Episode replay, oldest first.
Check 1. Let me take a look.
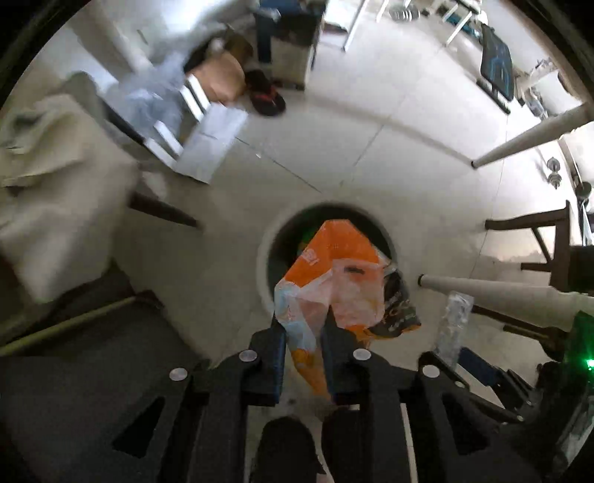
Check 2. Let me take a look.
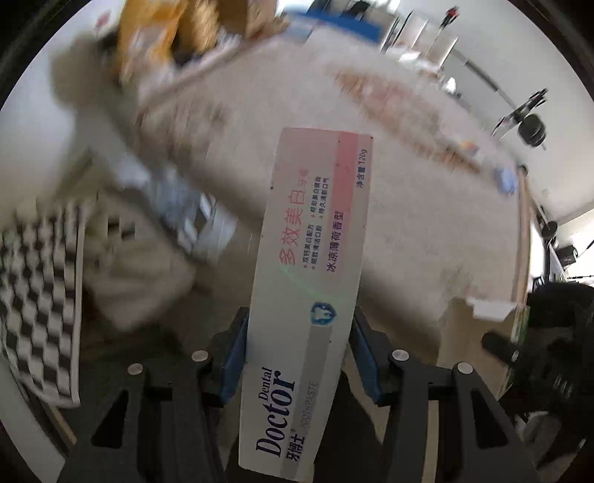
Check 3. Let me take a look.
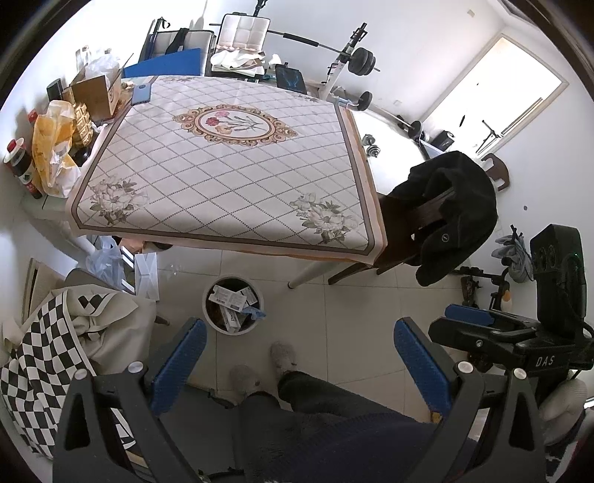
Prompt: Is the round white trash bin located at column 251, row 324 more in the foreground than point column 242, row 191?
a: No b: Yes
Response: a

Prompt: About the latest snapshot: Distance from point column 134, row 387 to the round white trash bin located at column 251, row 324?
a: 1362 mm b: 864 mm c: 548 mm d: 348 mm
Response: b

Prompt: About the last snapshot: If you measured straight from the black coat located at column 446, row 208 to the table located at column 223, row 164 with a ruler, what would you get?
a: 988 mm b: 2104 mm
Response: a

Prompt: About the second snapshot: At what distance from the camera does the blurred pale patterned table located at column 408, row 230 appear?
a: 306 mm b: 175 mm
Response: a

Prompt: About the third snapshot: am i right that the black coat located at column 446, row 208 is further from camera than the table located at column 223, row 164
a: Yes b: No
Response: a

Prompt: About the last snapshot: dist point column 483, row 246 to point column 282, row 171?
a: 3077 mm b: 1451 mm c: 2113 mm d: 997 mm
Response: c

